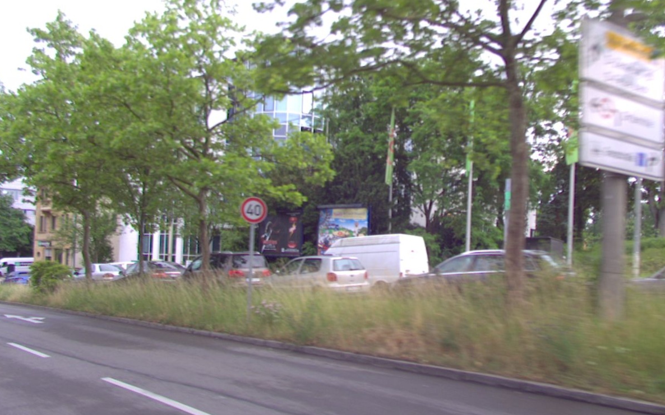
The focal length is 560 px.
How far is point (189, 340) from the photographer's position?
13477mm

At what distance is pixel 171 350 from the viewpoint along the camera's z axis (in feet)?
37.7

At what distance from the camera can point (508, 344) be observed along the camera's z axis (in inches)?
302

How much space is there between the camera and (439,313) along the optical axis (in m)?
9.37

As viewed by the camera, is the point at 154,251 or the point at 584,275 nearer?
the point at 584,275

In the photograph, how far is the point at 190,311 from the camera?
14902 mm

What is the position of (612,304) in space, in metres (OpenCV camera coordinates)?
(3.99, 1.33, 7.58)

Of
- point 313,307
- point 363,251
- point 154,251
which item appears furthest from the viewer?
point 154,251

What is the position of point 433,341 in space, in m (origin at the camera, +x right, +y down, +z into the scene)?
(1.61, 2.07, 8.71)

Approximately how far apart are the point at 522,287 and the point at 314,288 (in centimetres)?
592

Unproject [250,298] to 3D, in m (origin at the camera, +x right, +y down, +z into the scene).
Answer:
(-2.10, 2.30, 14.66)

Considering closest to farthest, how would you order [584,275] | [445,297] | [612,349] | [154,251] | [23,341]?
[612,349] < [584,275] < [445,297] < [23,341] < [154,251]

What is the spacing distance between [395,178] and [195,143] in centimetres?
1702

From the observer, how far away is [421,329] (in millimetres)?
9241

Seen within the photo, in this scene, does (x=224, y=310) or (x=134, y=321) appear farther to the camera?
(x=134, y=321)

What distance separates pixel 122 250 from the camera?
53.2 metres

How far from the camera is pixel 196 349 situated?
38.5 feet

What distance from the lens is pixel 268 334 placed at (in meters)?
11.8

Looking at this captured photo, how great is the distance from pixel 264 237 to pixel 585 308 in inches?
1059

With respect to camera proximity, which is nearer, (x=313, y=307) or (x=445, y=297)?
(x=445, y=297)

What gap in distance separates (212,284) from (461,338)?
10.0 metres

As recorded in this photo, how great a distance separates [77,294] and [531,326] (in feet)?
68.0

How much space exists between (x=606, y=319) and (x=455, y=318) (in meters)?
2.54
